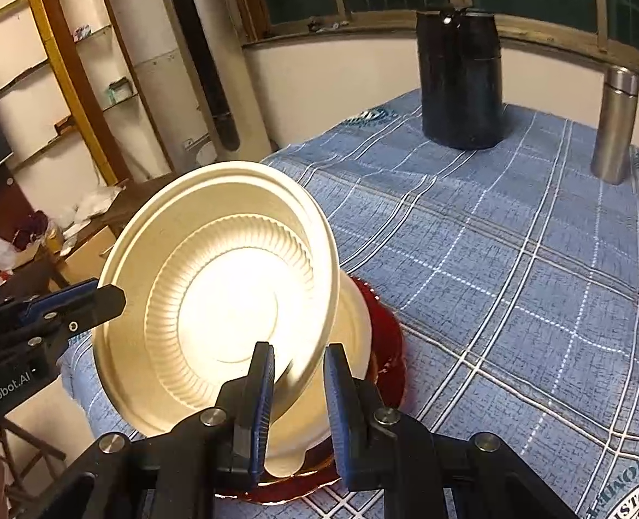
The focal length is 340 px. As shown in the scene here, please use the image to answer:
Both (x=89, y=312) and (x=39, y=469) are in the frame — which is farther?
(x=39, y=469)

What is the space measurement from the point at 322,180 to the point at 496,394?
35.2 centimetres

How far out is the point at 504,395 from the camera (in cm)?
22.0

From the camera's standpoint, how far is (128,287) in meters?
0.18

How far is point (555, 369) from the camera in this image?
0.22m

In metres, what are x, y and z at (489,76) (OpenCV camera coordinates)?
(0.273, -0.288, 0.425)

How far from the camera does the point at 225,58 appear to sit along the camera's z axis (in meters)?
1.67

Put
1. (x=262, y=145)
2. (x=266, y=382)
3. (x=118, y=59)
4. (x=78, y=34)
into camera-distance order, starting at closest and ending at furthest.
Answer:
1. (x=266, y=382)
2. (x=78, y=34)
3. (x=118, y=59)
4. (x=262, y=145)

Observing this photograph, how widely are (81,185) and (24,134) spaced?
52.2cm

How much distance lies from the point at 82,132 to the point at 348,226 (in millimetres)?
1929

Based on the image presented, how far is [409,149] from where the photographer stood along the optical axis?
0.52m

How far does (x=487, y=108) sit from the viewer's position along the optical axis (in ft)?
1.50

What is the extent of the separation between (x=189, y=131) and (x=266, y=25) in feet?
2.90

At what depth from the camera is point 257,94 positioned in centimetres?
211.3

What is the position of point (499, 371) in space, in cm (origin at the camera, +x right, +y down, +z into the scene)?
(14.8, 9.0, 23.5)

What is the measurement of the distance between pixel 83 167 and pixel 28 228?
20.11 inches

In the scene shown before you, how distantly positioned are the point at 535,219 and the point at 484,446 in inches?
13.84

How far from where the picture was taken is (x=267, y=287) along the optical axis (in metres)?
0.18

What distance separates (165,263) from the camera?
0.20 metres

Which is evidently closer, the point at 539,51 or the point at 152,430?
the point at 152,430

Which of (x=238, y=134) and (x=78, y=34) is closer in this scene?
(x=78, y=34)

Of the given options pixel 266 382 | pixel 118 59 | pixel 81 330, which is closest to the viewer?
pixel 266 382

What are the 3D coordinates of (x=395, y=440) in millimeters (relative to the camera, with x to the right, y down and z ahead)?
(19, 44, 72)
